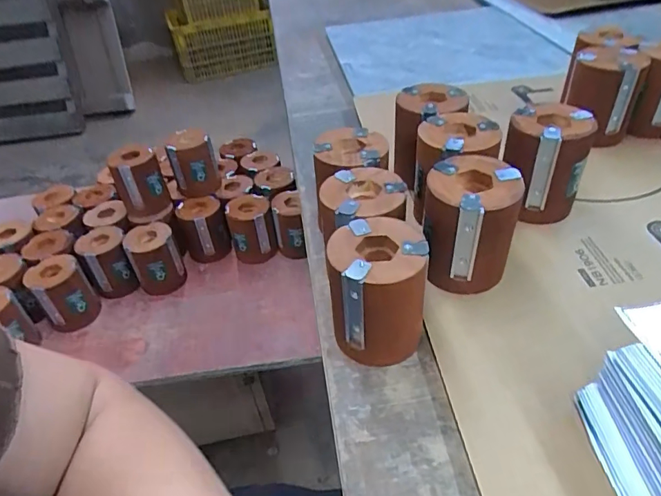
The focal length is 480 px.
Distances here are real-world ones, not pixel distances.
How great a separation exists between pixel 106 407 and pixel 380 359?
0.221 m

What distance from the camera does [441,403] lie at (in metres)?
0.381

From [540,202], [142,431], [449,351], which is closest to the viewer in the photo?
[142,431]

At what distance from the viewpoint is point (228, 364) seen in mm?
698

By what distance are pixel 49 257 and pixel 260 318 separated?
358 millimetres

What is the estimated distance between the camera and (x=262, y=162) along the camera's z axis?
0.982m

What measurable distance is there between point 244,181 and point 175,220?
159 mm

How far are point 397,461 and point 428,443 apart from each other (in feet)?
0.090

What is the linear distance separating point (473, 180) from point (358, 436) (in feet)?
0.771

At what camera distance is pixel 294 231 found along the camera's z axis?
0.841 metres

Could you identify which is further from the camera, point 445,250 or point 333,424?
point 445,250

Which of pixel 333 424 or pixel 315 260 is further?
pixel 315 260

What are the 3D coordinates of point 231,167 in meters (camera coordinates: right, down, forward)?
(-0.205, -0.166, 0.986)

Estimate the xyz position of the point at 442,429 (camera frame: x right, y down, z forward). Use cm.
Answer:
(8.5, 13.8, 36.2)

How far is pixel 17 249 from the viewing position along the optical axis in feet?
2.680

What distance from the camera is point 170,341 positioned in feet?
2.500

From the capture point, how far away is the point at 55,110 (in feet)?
7.880

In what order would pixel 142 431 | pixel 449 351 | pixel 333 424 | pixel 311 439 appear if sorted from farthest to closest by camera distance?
pixel 311 439 > pixel 449 351 > pixel 333 424 > pixel 142 431

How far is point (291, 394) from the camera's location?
1.059 m

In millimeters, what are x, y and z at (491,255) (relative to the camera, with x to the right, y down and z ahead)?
(143, 6, 423)

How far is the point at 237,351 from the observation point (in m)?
0.721

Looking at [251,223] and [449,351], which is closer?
[449,351]

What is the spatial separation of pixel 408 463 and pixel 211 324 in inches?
19.54
